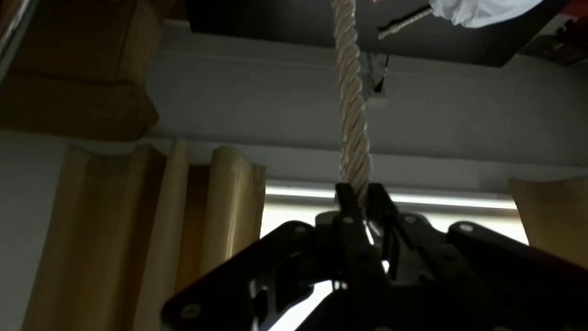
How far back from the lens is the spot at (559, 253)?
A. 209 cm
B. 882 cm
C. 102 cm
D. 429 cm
C

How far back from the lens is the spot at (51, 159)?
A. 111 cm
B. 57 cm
A

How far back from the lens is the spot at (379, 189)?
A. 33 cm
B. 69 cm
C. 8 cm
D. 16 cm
D

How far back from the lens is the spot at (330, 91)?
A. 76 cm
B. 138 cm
B

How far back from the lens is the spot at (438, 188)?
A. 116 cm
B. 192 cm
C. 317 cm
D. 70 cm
A

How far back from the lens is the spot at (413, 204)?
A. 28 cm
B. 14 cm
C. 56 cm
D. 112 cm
D

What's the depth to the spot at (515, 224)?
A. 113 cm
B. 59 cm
A

